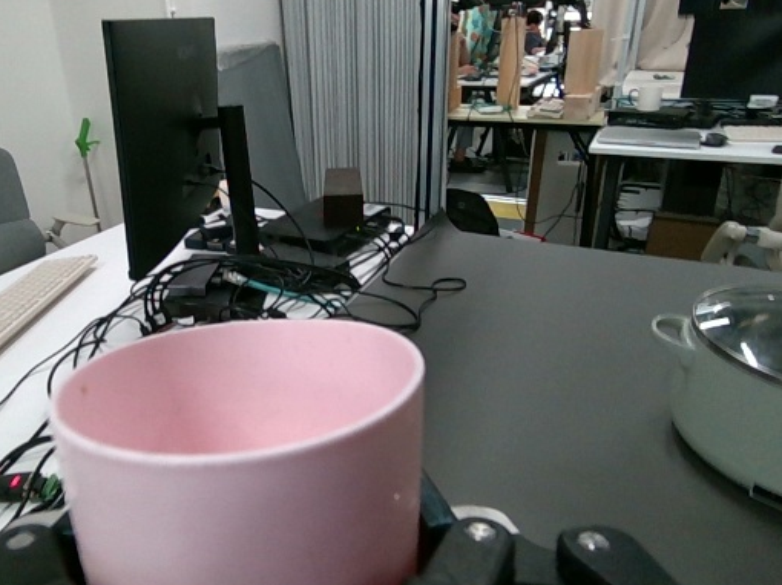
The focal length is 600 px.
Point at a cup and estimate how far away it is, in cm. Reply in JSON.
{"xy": [239, 455], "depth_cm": 8.6}
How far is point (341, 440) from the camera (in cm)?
9.1
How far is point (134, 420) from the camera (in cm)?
13.2
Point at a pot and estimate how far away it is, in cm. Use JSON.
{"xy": [735, 345], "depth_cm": 56.6}
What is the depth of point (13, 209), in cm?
197.1
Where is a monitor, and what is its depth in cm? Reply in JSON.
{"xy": [755, 58], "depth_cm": 219.6}
